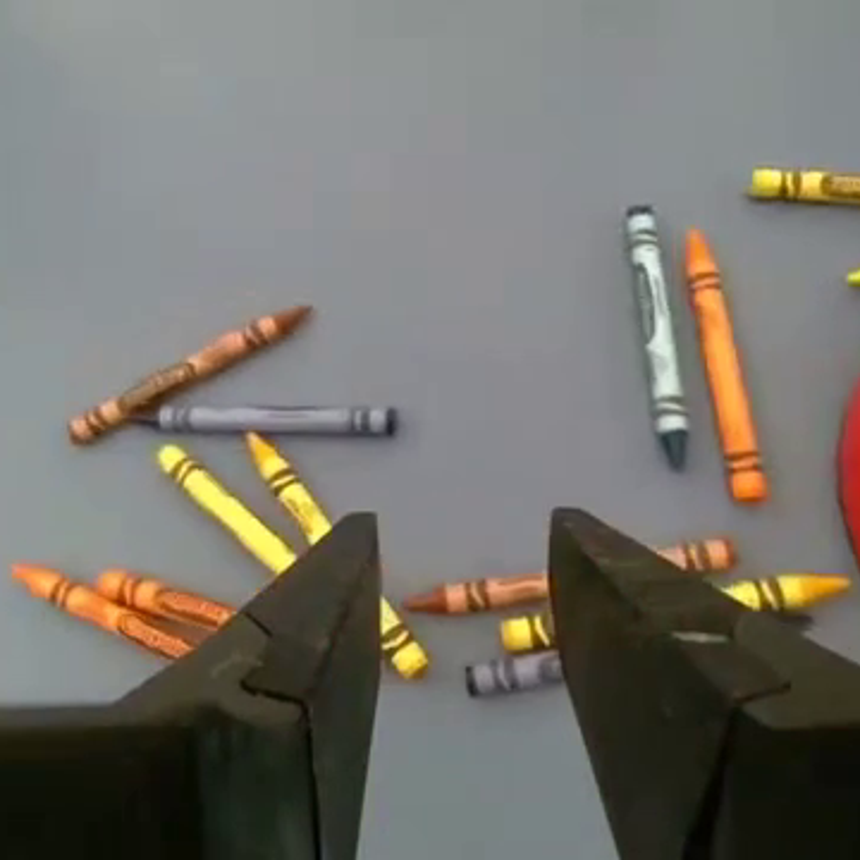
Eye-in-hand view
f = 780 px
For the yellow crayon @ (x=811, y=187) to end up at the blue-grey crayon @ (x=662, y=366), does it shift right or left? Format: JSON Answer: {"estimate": "left"}
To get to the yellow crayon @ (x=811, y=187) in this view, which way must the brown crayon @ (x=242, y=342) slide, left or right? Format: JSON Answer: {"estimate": "right"}
